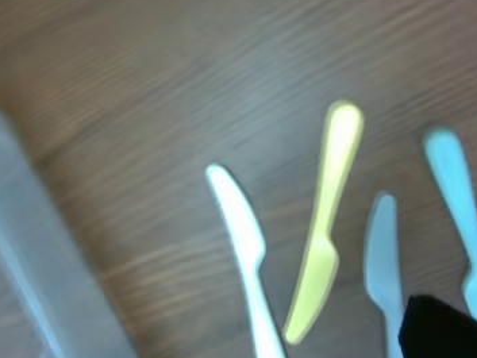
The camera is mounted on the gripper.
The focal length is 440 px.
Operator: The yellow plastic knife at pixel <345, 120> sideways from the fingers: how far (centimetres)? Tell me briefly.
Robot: From here, 11 centimetres to the right.
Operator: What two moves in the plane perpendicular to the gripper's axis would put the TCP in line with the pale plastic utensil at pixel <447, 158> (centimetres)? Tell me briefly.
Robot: It's 18 centimetres to the right and 5 centimetres down.
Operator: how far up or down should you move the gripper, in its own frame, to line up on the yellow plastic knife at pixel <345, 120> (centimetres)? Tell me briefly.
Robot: It's 4 centimetres down.
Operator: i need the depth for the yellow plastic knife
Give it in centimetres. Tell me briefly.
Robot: Maybe 32 centimetres.
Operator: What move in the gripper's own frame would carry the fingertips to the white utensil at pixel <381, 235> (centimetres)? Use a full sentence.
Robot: It's 14 centimetres to the right, 11 centimetres down and 19 centimetres forward in the gripper's frame.
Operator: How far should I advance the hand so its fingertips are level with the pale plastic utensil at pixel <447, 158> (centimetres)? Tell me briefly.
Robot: 20 centimetres more.
